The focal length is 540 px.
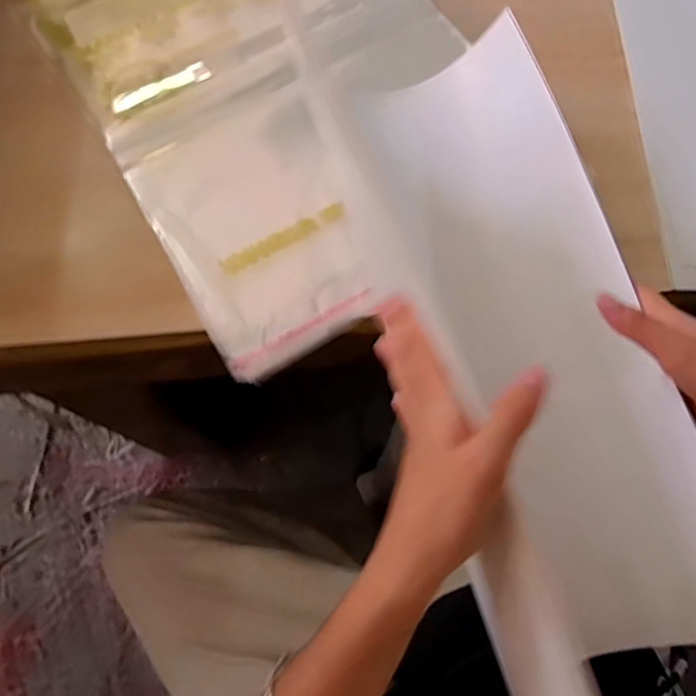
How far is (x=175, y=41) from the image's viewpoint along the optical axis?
62.3 cm

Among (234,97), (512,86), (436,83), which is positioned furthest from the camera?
(234,97)

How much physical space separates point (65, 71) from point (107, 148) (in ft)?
0.368

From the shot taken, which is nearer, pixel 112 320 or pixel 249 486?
pixel 112 320

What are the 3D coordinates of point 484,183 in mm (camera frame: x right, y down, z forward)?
(123, -148, 465)

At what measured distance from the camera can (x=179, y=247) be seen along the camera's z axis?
0.524 metres

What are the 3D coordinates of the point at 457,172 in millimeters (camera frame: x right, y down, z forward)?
(102, -162, 482)

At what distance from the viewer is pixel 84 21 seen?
0.626 m

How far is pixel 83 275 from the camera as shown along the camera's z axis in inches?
20.54

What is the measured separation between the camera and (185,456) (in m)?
1.166

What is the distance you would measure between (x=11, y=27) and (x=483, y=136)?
20.98 inches

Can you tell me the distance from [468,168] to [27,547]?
3.694ft

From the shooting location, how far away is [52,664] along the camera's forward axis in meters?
1.075

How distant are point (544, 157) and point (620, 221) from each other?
141 mm

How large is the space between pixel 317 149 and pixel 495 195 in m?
0.190

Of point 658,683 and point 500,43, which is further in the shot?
point 500,43

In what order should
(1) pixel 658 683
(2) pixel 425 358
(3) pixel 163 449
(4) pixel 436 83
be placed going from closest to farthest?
1. (2) pixel 425 358
2. (1) pixel 658 683
3. (4) pixel 436 83
4. (3) pixel 163 449

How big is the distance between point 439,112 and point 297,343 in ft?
0.856

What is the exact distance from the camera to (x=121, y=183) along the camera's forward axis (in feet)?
1.822

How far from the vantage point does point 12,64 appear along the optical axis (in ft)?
1.983

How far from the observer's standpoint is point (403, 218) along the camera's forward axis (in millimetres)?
501

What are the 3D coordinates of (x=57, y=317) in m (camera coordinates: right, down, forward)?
(-0.244, -0.028, 0.501)

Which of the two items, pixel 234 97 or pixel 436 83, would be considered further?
pixel 234 97
